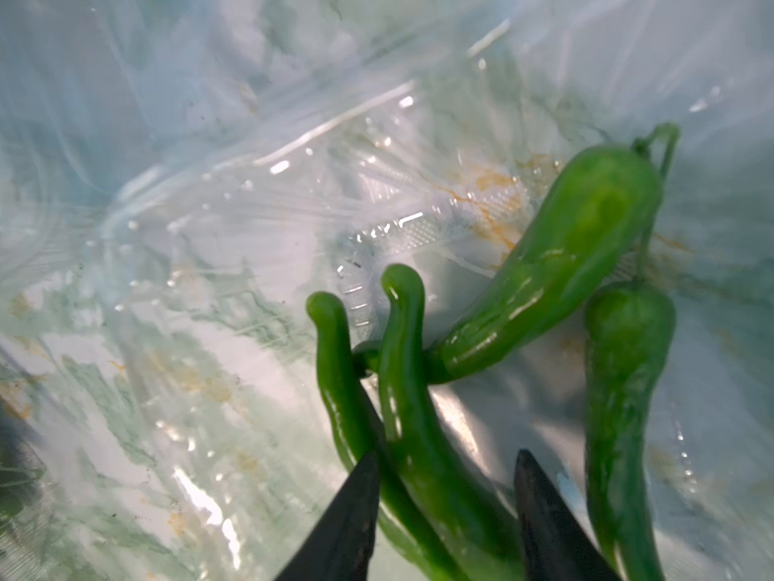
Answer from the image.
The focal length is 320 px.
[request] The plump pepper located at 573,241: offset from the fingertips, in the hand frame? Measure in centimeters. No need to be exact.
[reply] right: 3, then up: 6, then forward: 1
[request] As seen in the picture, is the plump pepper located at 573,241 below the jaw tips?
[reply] no
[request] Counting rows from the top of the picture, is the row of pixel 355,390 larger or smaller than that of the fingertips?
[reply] smaller
